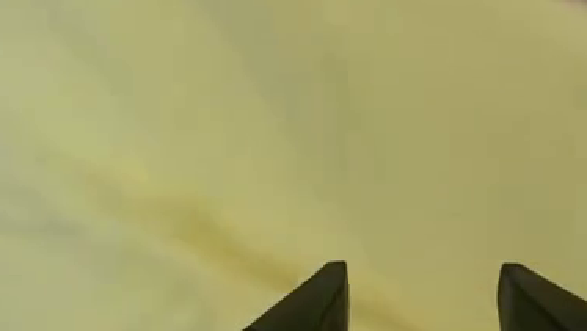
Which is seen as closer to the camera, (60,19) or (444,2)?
(444,2)

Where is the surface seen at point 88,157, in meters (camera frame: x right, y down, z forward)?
(-0.081, -0.003, 0.221)

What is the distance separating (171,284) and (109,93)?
79mm

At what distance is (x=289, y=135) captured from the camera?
0.620ft

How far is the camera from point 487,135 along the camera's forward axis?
0.536ft

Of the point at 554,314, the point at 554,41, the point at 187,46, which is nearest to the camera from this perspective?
the point at 554,314

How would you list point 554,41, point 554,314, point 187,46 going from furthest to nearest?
point 187,46 → point 554,41 → point 554,314

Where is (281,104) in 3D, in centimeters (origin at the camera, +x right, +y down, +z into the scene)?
(-0.3, -2.2, 18.8)

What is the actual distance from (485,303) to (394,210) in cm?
4.6

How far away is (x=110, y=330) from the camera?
23.1 centimetres

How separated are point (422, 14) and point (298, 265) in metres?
0.101

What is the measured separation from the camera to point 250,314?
0.675ft

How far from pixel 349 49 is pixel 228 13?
4.6 centimetres

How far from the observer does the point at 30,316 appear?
24.5cm

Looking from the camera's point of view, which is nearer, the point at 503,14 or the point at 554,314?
the point at 554,314

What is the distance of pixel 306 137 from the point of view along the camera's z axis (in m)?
0.187

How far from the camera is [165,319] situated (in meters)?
0.220

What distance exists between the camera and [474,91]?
163 mm

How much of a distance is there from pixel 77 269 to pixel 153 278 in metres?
0.036

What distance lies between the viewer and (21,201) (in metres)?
0.237

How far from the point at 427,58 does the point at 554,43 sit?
4.0cm

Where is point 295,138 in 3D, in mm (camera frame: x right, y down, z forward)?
(2, -9, 188)
